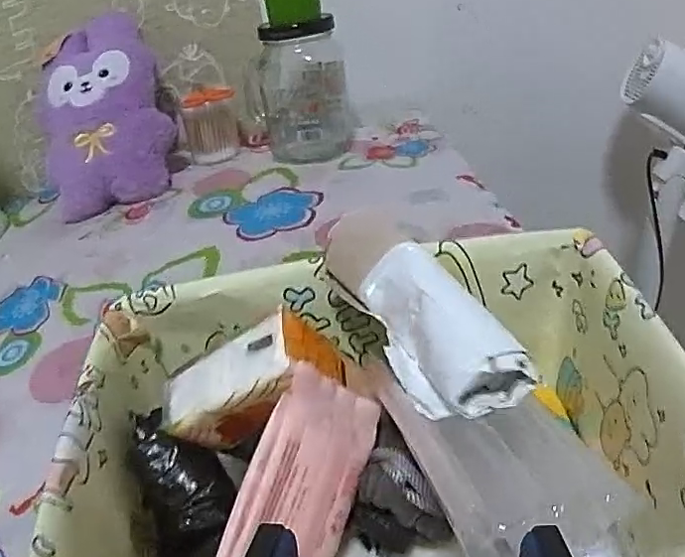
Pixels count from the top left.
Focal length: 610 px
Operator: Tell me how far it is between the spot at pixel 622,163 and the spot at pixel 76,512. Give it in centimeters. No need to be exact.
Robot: around 83 centimeters
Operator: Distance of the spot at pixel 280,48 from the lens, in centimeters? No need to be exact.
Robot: around 55 centimeters
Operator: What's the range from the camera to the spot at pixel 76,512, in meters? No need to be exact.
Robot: around 0.16 meters
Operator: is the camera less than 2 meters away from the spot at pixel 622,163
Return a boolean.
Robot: true
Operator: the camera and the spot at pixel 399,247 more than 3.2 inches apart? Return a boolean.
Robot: true
